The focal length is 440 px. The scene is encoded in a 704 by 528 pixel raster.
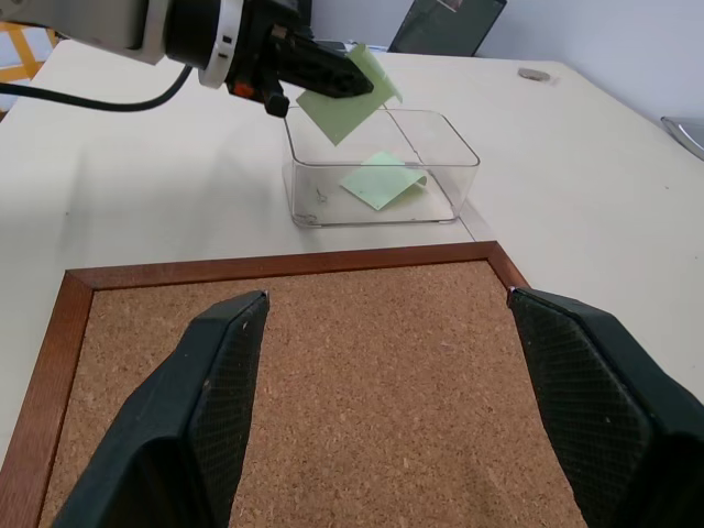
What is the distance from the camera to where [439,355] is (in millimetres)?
247

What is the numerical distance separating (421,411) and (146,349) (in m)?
0.146

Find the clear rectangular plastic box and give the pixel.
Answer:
[440,195]

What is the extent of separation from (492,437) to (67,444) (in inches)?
7.66

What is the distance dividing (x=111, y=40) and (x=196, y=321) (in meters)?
0.217

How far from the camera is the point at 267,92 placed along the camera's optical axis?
264mm

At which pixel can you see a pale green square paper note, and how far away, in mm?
(347, 107), 306 mm

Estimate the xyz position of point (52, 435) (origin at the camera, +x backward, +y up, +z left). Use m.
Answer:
(-0.186, -0.075, 0.128)

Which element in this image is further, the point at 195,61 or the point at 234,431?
the point at 195,61

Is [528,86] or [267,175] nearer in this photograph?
[267,175]

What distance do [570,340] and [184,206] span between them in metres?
0.307

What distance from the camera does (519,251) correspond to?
0.347m

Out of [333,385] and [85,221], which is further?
[85,221]

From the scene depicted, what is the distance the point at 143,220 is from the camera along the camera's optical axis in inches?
12.26

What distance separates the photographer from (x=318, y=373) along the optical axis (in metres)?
0.228

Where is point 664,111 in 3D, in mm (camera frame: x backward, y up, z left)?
(-631, 223, -466)

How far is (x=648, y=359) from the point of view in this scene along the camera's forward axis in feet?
0.219

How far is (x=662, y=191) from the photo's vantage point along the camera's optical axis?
454 millimetres

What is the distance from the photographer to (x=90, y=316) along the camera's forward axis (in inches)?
9.31
